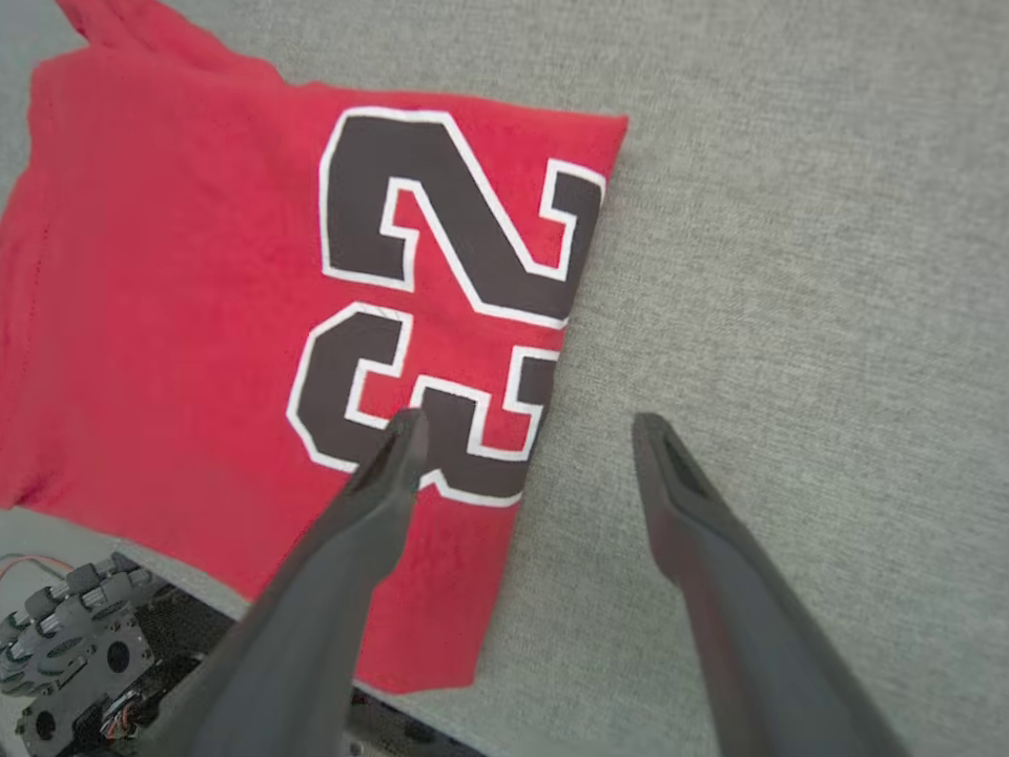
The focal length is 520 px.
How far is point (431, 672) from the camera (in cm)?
15.1
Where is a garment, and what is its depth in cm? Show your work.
Location: (174, 285)
Endpoints: (201, 569), (334, 88)
Size in pixels = sqrt((334 - 201)^2 + (569 - 88)^2) = 499 px
Actual size ≈ 15.3 cm
Distance from the camera = focal length * actual size / size in pixels = 520 * 15.3 / 499 = 15.9 cm
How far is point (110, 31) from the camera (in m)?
0.167
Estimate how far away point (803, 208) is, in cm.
13.6
